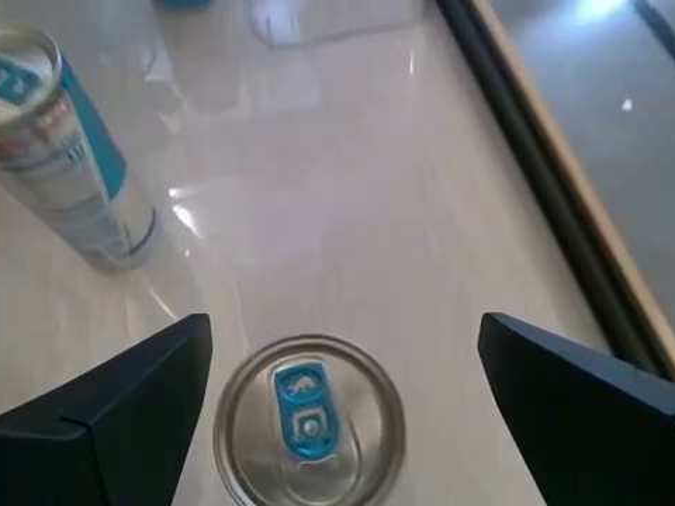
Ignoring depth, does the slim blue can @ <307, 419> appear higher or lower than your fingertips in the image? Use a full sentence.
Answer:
In the image, the slim blue can @ <307, 419> appears lower than the fingertips.
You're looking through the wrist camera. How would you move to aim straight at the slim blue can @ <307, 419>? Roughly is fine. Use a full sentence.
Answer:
Depth aside, aligning with the slim blue can @ <307, 419> needs a move of 1 cm to the left and 11 cm down.
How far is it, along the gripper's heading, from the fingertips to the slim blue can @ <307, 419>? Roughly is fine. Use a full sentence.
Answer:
The forward distance from the fingertips along the approach axis to the slim blue can @ <307, 419> is 10 cm.
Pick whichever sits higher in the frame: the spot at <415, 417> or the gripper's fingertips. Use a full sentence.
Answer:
In the frame, the gripper's fingertips appear higher than the spot at <415, 417>.
